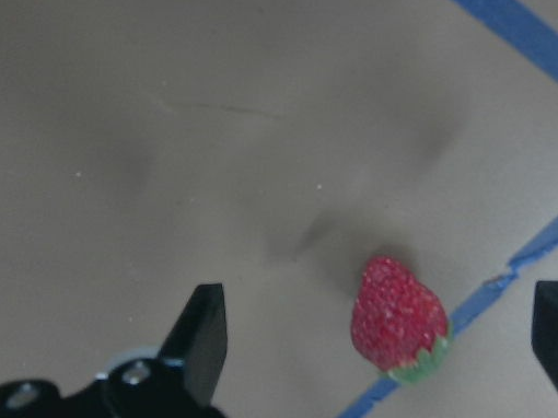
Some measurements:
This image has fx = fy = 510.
The breadth of the strawberry near 400,326 is about 0.034 m.
From the lens, the strawberry near 400,326 is about 0.159 m away.
